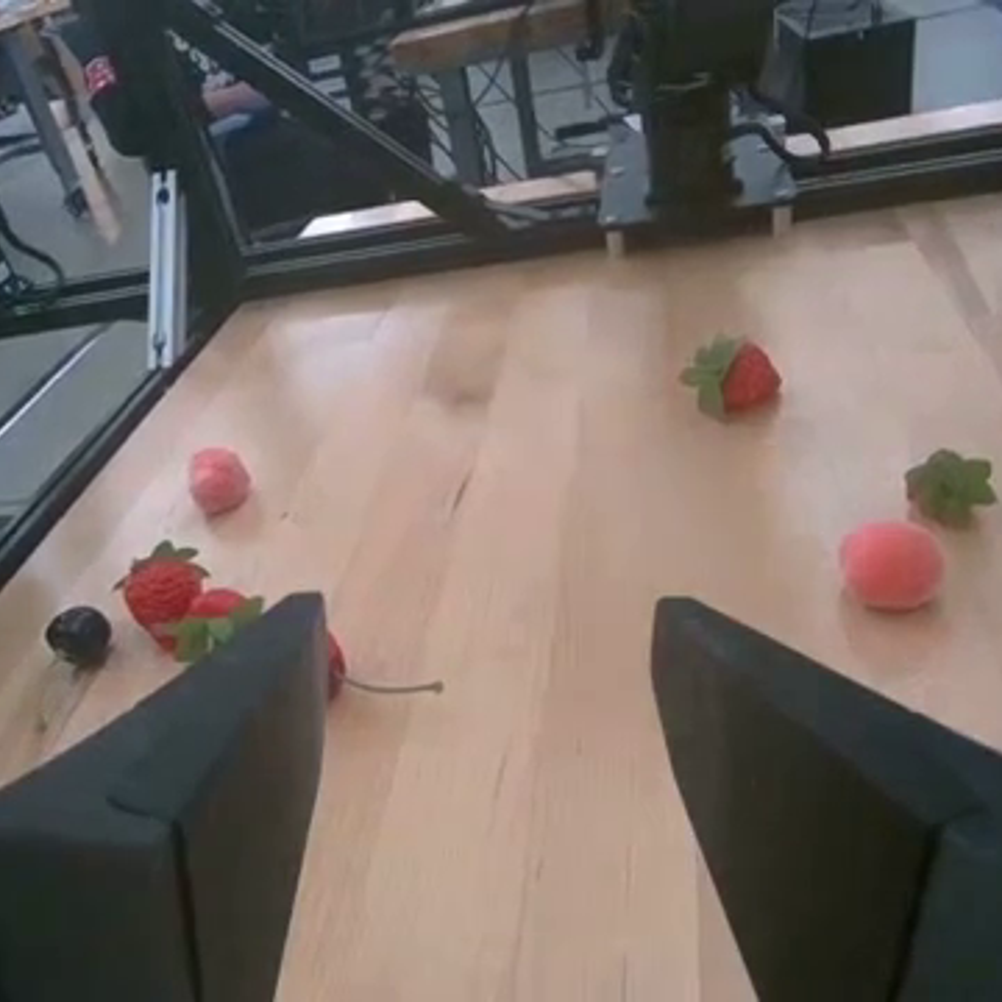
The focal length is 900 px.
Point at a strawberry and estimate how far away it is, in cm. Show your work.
Position in the image: (736, 379)
Opposite edges: (696, 393), (766, 358)
Apparent size = sqrt((766 - 696)^2 + (393 - 358)^2) = 78 px
Real size ≈ 3.5 cm
Depth = focal length * real size / apparent size = 900 * 3.5 / 78 = 40.4 cm
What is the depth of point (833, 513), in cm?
35.4
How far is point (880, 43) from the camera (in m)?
2.302
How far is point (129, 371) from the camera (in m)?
0.667
